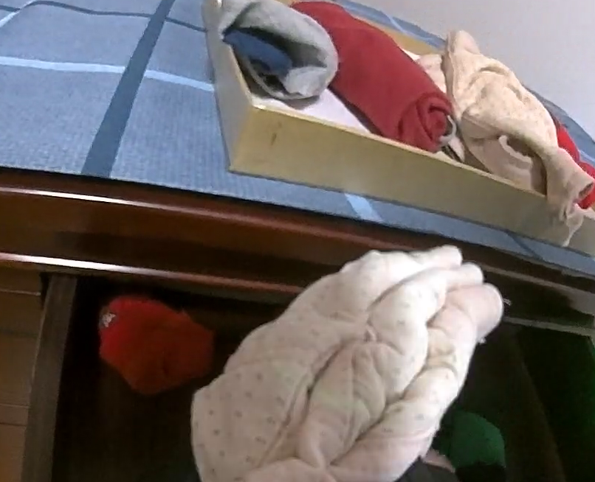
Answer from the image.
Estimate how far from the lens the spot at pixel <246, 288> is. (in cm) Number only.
19.9

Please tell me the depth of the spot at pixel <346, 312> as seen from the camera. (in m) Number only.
0.104

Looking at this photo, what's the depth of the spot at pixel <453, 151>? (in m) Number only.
0.273

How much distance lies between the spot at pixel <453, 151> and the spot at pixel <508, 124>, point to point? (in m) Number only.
0.047

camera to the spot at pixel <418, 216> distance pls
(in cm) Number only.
20.4

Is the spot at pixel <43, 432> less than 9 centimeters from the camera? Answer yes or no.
No

